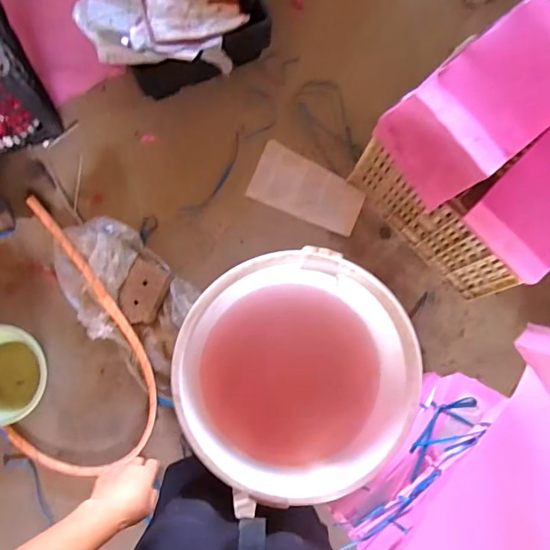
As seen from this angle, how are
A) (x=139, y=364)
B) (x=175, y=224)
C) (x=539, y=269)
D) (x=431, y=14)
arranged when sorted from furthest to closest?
(x=431, y=14) > (x=175, y=224) > (x=139, y=364) > (x=539, y=269)

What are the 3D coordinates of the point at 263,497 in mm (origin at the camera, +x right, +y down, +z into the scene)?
(-23, 413, 762)

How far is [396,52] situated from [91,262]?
1218 millimetres

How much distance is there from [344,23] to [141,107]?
0.777 metres

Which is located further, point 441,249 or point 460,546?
point 441,249

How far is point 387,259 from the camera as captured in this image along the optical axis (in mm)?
1344

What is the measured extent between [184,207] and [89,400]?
64.9 centimetres

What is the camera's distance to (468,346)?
51.75 inches

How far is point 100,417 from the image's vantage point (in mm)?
1257

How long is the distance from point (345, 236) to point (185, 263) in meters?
0.487

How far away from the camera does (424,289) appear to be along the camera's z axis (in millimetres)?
1331

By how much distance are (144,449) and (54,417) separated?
0.270 metres

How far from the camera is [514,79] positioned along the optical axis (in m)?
1.036

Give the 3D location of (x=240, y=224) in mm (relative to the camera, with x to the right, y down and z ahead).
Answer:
(-108, -140, 1378)

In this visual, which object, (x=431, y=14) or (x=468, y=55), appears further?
(x=431, y=14)

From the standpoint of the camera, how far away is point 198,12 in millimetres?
1355

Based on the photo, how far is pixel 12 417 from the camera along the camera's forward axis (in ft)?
3.710

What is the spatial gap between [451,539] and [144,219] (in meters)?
1.125

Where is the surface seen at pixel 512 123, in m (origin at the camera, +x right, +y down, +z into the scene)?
(0.511, -0.315, 1.029)

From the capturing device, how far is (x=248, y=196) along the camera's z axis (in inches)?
54.67

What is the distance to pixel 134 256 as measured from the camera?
4.240 ft

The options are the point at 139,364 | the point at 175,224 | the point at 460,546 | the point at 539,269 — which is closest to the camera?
the point at 460,546

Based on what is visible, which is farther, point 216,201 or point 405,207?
point 216,201
